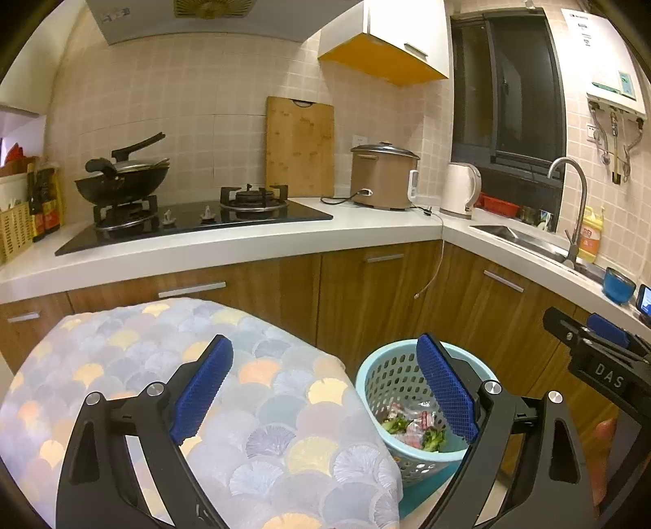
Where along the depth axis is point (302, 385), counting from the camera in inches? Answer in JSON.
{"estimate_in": 11.5}

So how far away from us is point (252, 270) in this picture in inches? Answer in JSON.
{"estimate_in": 20.0}

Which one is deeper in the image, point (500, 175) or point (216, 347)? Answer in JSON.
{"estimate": "point (500, 175)"}

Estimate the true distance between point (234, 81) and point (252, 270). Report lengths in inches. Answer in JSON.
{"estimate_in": 32.7}

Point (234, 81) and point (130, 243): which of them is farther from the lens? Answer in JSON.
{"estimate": "point (234, 81)"}

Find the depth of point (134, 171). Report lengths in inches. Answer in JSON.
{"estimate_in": 17.3}

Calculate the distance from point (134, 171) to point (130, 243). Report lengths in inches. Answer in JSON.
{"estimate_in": 7.8}

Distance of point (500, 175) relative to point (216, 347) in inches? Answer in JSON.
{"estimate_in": 57.0}

